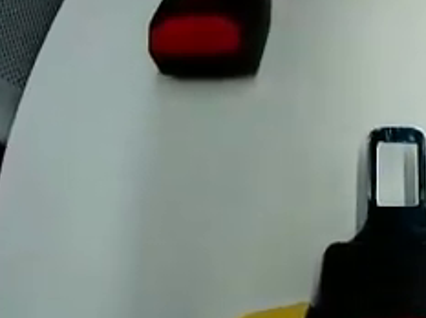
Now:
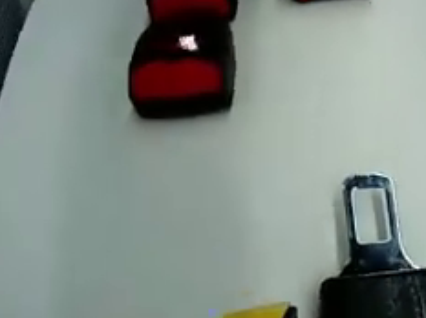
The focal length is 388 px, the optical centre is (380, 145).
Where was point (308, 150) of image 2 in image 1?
[331, 123]
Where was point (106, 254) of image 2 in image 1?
[111, 206]
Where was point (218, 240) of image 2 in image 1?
[219, 207]
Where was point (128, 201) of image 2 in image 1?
[141, 156]
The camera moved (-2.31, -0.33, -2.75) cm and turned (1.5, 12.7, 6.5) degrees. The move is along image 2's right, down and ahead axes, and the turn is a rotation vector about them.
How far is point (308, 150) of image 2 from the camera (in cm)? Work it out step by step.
Same point in image 1: (331, 123)
Lens distortion: small
Corrected for the turn = (331, 123) rotated by (-1.5, -12.7, -6.5) degrees = (238, 143)
Parallax in x = 238 − 308 = -70 px
Pixels from centre = 238 − 380 = -142 px
Depth = (focal length × move right − pixels from centre × move ahead) ÷ parallax = (388 × (-2.31) − (-142) × (-2.75)) ÷ (-70) = (-896.28 − 390.5) ÷ (-70) = -1286.78 ÷ (-70) = 18.4 cm
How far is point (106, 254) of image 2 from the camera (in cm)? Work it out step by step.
Same point in image 1: (111, 206)
Lens distortion: too large to triangulate
Depth by eye ≈ 14.6 cm
